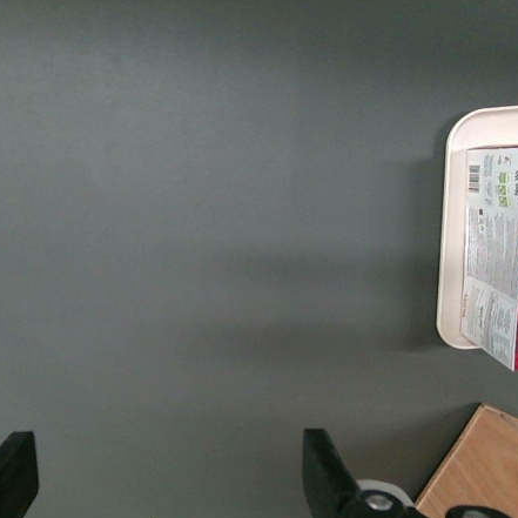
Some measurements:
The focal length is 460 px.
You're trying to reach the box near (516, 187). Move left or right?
right
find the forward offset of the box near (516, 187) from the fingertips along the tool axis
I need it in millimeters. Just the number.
266
